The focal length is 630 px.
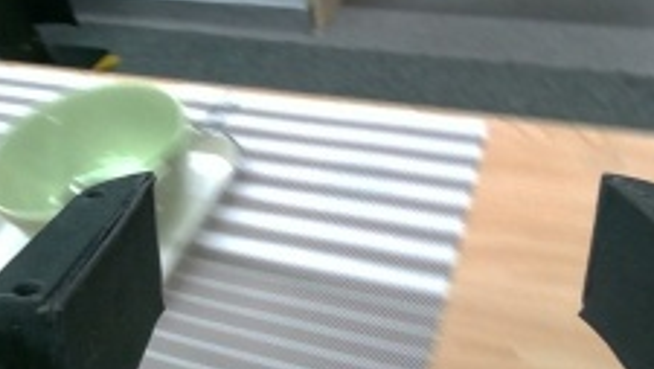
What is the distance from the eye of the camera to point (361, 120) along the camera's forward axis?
450 millimetres

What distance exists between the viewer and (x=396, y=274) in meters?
0.352

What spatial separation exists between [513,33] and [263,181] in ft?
4.349

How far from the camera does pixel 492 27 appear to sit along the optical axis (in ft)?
5.276

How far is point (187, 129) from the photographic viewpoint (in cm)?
36.0

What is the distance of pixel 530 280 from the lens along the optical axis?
0.339 metres

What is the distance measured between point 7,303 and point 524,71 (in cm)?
151.3

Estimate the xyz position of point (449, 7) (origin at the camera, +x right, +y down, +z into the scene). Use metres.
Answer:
(0.331, -0.482, 1.709)

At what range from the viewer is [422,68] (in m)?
1.522

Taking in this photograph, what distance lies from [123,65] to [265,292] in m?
1.505

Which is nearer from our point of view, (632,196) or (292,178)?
(632,196)

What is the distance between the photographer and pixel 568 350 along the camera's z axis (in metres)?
0.307

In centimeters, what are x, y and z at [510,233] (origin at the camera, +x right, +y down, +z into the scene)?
(10.5, 2.8, 36.4)

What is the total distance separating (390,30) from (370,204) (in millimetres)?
1343

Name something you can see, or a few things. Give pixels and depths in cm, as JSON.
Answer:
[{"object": "grey striped placemat", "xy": [315, 260], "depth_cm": 36.5}]

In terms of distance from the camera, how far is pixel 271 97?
48.4cm

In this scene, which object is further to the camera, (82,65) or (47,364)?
(82,65)

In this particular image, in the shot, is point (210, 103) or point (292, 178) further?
point (210, 103)
